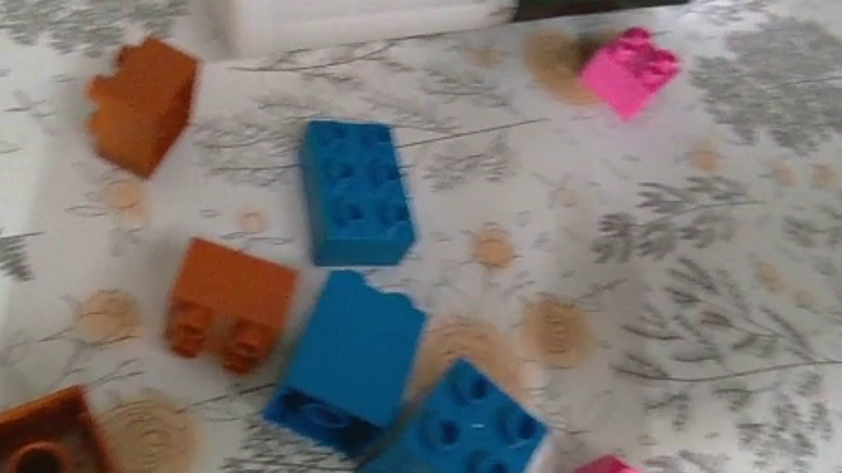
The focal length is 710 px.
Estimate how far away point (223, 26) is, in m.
0.263
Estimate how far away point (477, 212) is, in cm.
27.4
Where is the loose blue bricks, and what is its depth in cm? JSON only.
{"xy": [351, 189], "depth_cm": 23.6}
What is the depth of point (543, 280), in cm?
26.8
